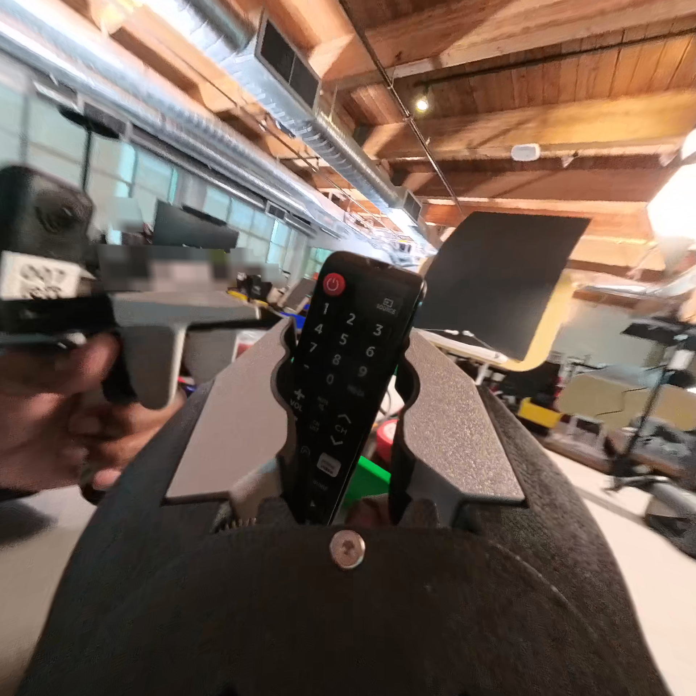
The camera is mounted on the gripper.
Point x=490, y=174 from point x=441, y=121, distance? Give it in metres. Leave out the unit.

1.26

depth check: point x=500, y=372 vs the black TV remote at pixel x=350, y=361, which is farther

point x=500, y=372

Depth check: which is nearer the camera, point x=265, y=97 or point x=490, y=174?

point x=265, y=97

ok so point x=646, y=440 and point x=25, y=156, which one is further away from the camera in this shot

point x=25, y=156

Figure out the depth difference between point x=441, y=121 and the closer point x=328, y=447
Give it in metres. Leave out the unit.

3.39

Measure the straight-line distance from point x=265, y=97 to the black TV remote at pixel x=350, y=361. Give it in metres. Leave out the unit.

3.44

Between point x=328, y=447 and point x=646, y=440, what's the distance? Give it in metres. Leave out the unit.

2.10

